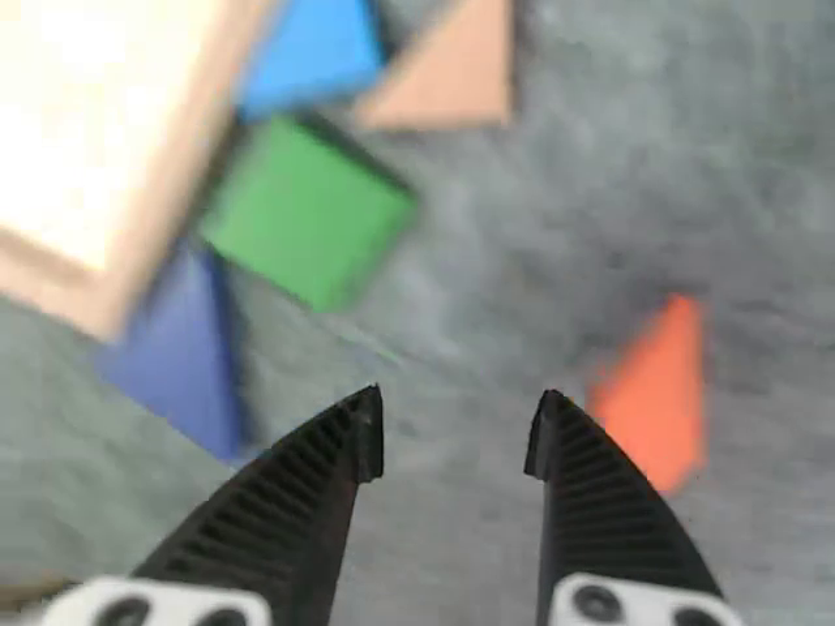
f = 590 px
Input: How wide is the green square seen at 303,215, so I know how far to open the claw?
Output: 40 mm
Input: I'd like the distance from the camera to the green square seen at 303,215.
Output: 136 mm
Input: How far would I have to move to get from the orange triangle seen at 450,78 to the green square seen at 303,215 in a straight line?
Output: 44 mm
